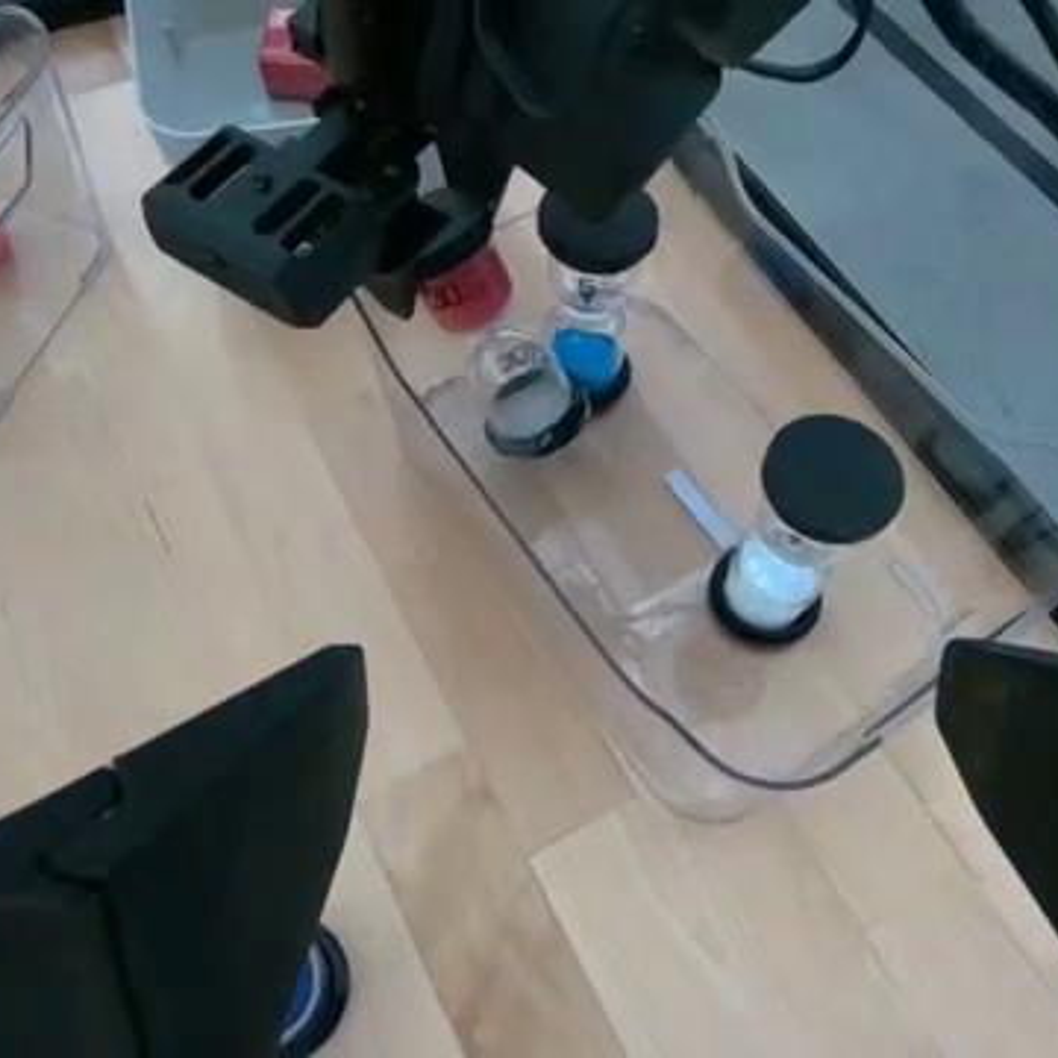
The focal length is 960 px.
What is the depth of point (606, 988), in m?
0.327
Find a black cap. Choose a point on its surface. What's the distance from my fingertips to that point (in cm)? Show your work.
Where the fingertips would meet: at (669, 688), depth ≈ 10.9 cm
Black cap: at (830, 465), depth ≈ 31.2 cm
Ahead = object depth − fingertip depth = 31.2 − 10.9 = 20.3 cm
Right of the fingertips ≈ 7.2 cm
Down from the fingertips ≈ -3.8 cm
Distance = √(ahead² + right² + down²) = √(20.3² + 7.2² + (-3.8)²) = 21.9 cm
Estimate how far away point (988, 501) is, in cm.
42.3
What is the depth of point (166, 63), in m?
0.516
